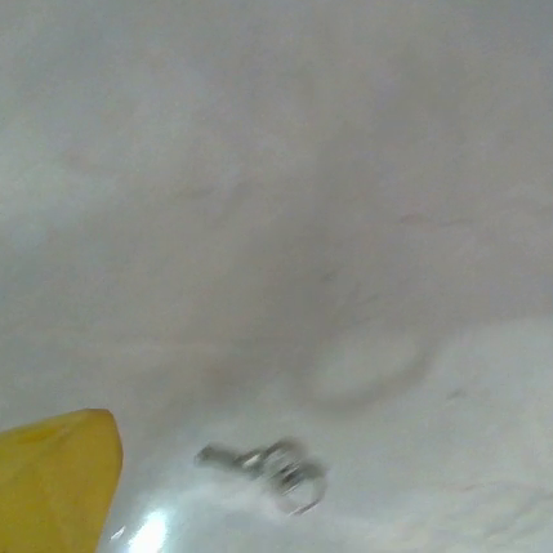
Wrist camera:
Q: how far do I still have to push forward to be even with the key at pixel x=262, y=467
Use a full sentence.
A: The forward distance from the fingertips along the tool axis to the key at pixel x=262, y=467 is 5.0 centimeters.
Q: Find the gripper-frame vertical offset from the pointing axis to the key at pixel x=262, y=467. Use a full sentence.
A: In gripper coordinates, the vertical correction needed to align with the key at pixel x=262, y=467 is 6.7 centimeters down.
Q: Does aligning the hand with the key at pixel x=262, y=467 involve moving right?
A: No
